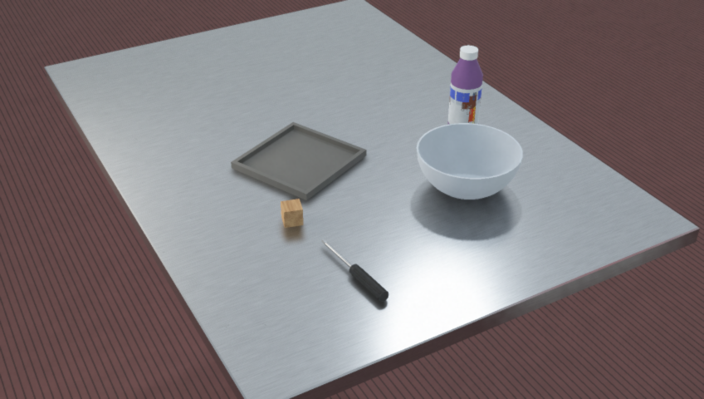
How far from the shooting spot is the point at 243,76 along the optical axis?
1.727 meters

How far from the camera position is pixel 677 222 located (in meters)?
1.331

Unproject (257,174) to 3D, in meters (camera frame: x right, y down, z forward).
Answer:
(-0.153, -0.041, 1.423)

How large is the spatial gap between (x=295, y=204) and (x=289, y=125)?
0.267 meters

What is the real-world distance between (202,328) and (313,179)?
0.369 meters

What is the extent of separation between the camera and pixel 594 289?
245.5 cm

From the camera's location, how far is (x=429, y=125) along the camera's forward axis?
157.2 centimetres

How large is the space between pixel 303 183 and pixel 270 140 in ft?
0.443

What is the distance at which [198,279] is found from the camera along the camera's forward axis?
1224 mm

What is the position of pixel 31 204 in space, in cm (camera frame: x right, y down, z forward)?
(-102.4, 1.7, 279.6)

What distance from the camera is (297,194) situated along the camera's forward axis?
1.388 meters

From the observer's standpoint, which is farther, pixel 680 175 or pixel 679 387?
pixel 680 175

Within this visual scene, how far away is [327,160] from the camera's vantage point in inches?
57.95

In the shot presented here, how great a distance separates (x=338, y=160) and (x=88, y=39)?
2.672 m

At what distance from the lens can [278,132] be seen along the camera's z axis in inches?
60.17

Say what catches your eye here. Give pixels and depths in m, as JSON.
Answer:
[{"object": "screwdriver", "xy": [362, 276], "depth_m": 1.204}, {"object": "tray", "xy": [299, 160], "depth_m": 1.472}]

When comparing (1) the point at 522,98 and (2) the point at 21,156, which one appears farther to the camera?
(1) the point at 522,98

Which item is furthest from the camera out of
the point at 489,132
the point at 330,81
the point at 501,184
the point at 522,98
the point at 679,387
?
the point at 522,98
